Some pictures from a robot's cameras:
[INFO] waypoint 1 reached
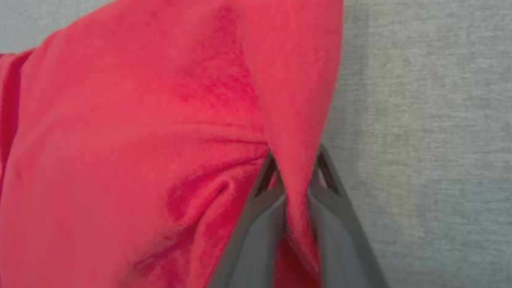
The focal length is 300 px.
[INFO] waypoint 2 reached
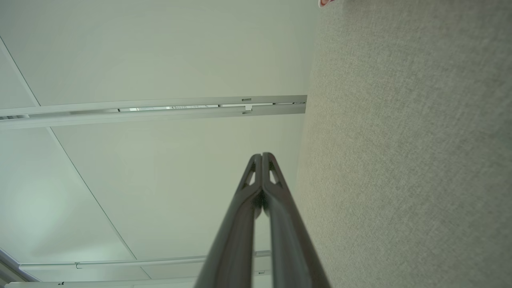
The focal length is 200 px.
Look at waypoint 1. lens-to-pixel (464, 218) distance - 10 cm
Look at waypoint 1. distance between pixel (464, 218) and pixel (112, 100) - 16 cm
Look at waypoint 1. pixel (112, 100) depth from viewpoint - 15 cm
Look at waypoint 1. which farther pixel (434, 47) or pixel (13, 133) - pixel (13, 133)
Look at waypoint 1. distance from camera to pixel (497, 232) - 10 cm
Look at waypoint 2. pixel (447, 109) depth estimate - 12 cm
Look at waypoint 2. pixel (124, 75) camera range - 65 cm
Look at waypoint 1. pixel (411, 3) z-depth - 12 cm
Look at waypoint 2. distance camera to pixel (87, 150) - 75 cm
